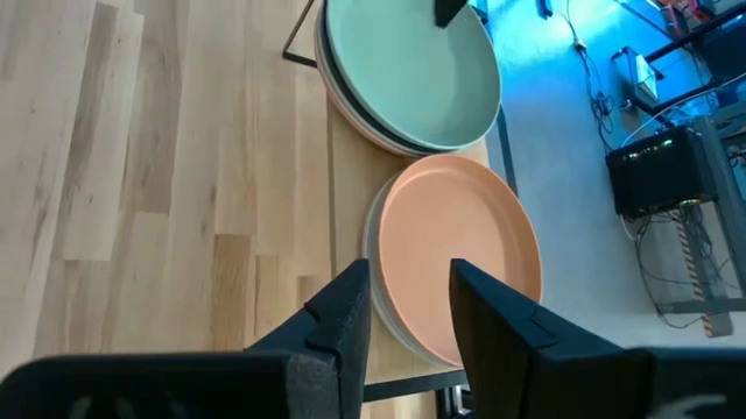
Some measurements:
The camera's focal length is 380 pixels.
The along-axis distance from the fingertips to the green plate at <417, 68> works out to 311 mm.
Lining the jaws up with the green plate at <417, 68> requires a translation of 27 mm right and 56 mm up.
